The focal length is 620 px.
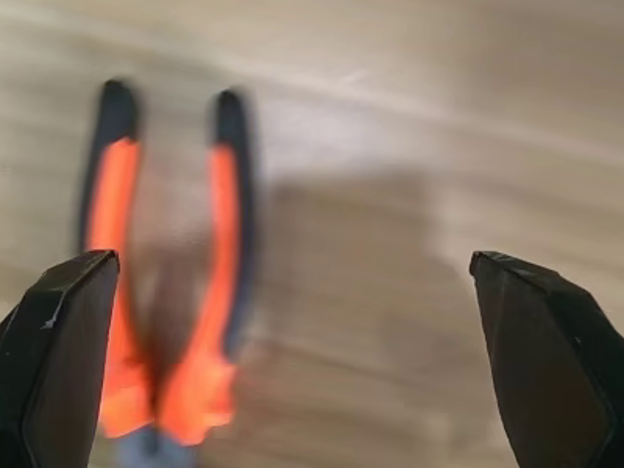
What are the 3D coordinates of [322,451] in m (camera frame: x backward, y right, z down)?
(-0.186, 0.003, 0.065)

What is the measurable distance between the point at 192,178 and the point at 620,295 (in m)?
0.128

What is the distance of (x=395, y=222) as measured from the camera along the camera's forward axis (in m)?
0.184

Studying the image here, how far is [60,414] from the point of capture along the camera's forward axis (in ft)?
0.284

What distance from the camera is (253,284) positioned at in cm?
18.2

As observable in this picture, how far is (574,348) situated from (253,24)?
0.437 feet

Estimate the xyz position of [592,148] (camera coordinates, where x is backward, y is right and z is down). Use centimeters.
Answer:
(-18.2, 7.9, -2.4)

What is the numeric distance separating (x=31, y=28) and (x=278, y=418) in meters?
0.144

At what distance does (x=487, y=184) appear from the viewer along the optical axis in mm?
183

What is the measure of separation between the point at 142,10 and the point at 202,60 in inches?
0.97

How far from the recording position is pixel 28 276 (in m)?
0.188

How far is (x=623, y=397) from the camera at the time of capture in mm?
83

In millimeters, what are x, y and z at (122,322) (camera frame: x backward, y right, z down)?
(-181, -57, 27)

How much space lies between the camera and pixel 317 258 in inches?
7.27

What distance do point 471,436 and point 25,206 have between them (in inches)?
6.01

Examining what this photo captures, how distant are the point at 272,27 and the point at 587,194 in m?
0.103

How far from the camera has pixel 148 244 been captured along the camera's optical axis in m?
0.186

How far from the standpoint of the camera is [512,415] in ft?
0.363
